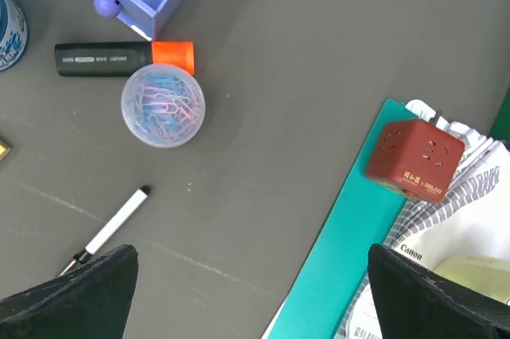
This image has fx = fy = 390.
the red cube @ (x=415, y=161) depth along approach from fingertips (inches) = 5.8
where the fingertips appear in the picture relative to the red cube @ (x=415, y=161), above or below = below
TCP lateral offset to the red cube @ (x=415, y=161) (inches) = 5.2 to the right
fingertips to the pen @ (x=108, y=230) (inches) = 8.3
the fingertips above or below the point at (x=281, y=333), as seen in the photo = above
